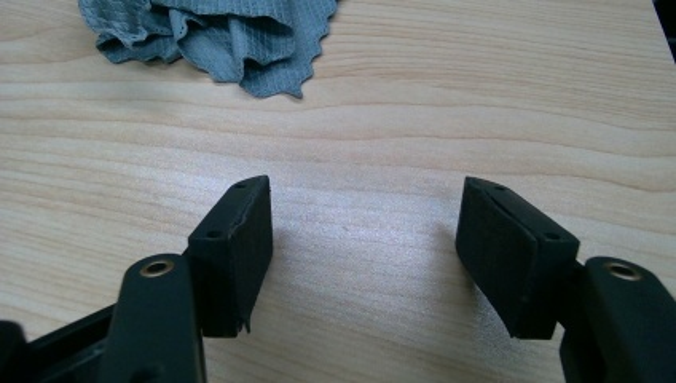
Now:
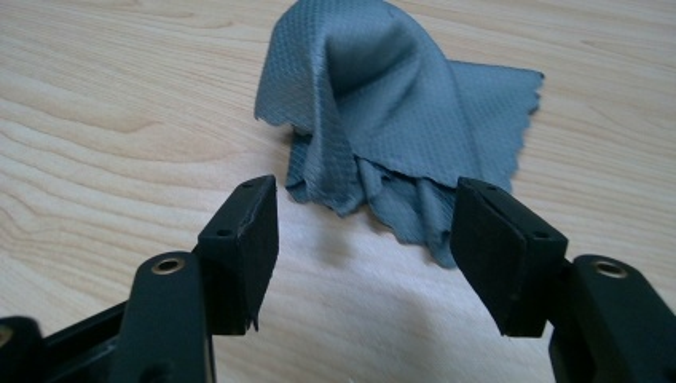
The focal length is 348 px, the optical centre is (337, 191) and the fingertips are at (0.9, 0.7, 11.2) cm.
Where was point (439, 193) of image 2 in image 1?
[245, 29]
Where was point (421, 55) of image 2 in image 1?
out of view
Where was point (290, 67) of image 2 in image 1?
out of view
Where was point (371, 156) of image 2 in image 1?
[180, 5]
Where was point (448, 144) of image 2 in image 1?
out of view
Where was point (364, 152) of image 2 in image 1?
[173, 3]
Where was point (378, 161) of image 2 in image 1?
[186, 8]
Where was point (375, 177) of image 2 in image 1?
[180, 21]
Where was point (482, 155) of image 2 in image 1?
[296, 1]
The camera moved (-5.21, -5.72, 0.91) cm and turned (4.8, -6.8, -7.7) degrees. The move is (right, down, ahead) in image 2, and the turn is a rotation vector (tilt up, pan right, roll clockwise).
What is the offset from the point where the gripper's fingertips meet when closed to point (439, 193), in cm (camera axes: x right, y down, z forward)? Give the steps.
Same point in image 1: (245, 29)
Lens distortion: small
Without the rotation = (245, 29) rotated by (-4.8, 6.8, 7.7) degrees = (310, 59)
Disparity in y = 59 − 193 = -134 px
Pixels from centre = 59 − 191 = -132 px
Depth = (focal length × move down − pixels from centre × move ahead) ÷ disparity = (348 × (-5.72) − (-132) × 0.91) ÷ (-134) = (-1990.56 − (-120.12)) ÷ (-134) = -1870.44 ÷ (-134) = 14.0 cm
Right of the camera = (x − centre x) × depth ÷ focal length = (439 − 337) × 14.0 ÷ 348 = 4.1 cm
Down from the camera = (y − centre y) × depth ÷ focal length = (193 − 191) × 14.0 ÷ 348 = 0.1 cm
From the fingertips = (right, down, depth) − fingertips = (4.1, 0.1, 14.0) − (0.9, 0.7, 11.2) = (3.2, -0.6, 2.8) cm
Between the fingers? no
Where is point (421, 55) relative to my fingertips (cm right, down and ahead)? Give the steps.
Same point in image 1: out of view, so can't triangulate
Depth by eye ≈ 15.8 cm
Right of the camera = (x − centre x) × depth ÷ focal length = (421 − 337) × 15.8 ÷ 348 = 3.8 cm
Down from the camera = (y − centre y) × depth ÷ focal length = (55 − 191) × 15.8 ÷ 348 = -6.2 cm
From the fingertips = (right, down, depth) − fingertips = (3.8, -6.2, 15.8) − (0.9, 0.7, 11.2) = (2.9, -6.9, 4.6) cm
Between the fingers? no
